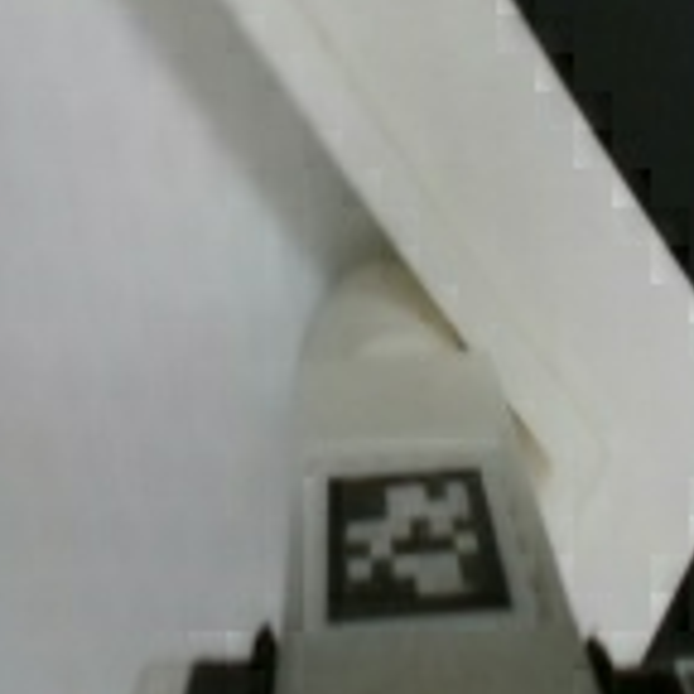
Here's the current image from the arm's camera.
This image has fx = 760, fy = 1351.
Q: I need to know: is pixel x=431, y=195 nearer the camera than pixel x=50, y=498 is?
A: yes
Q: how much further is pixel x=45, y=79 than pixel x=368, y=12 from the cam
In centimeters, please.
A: By about 2.5 centimeters.
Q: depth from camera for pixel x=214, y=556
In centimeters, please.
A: 15.6 centimeters or so.
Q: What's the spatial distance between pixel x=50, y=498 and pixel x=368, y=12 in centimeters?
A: My estimate is 8.5 centimeters.
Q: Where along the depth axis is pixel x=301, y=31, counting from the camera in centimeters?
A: Estimated at 11.3 centimeters.
